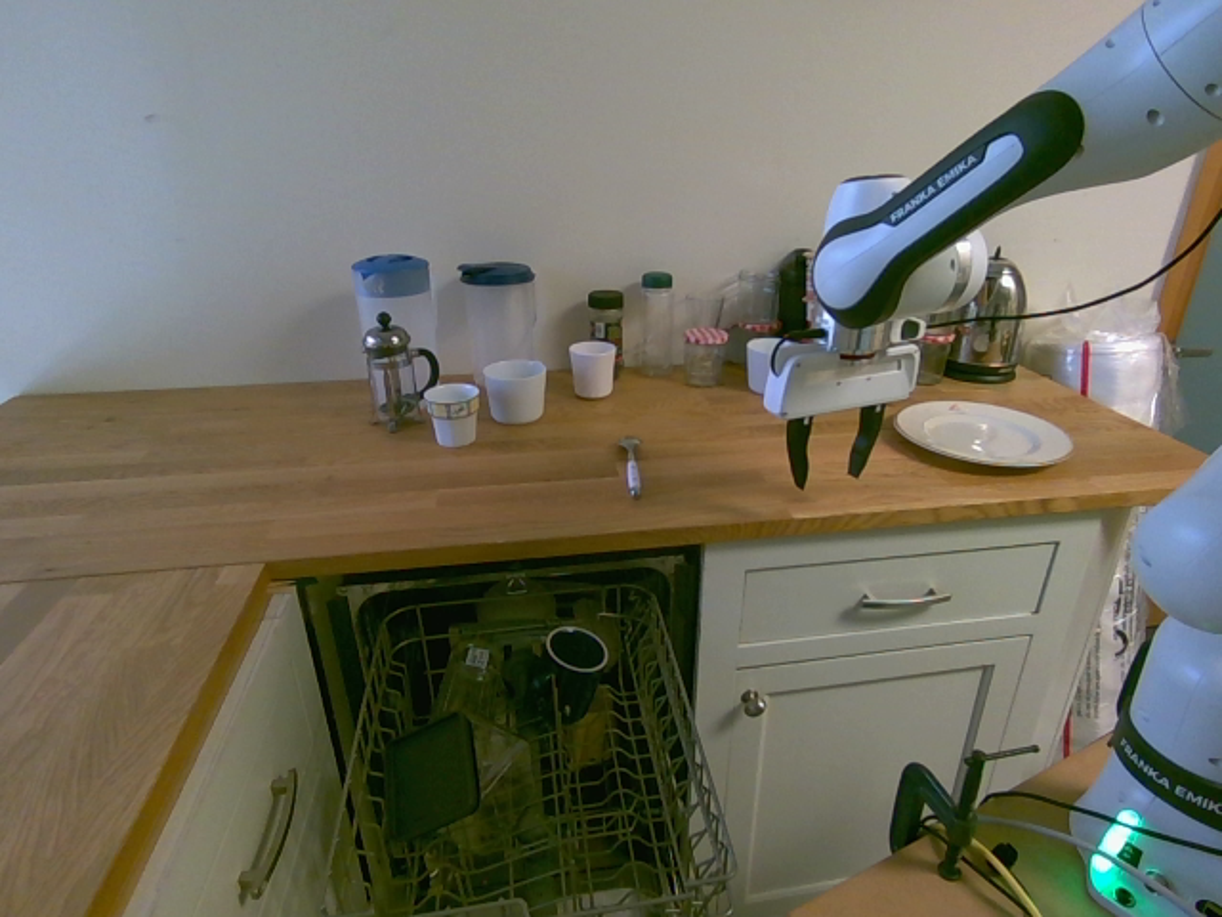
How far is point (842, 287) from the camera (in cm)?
69.1
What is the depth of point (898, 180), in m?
0.77
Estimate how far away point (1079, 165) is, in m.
0.56
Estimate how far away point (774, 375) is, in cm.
84.1
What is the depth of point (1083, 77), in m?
0.55
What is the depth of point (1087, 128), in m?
0.54
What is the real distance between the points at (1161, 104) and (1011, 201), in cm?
10.5
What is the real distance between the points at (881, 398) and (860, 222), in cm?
27.5
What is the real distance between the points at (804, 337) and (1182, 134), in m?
0.37
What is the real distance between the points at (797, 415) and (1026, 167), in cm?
35.0
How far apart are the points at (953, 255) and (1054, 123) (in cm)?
17.0
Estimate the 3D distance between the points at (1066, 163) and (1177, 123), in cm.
6.7
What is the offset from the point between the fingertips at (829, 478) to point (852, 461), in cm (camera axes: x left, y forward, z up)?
-3.3, 1.6, 2.1
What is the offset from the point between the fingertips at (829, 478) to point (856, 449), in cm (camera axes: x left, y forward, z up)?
-3.5, 0.6, 3.5
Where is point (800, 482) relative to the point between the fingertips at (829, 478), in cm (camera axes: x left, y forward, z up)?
4.2, -2.7, -0.4
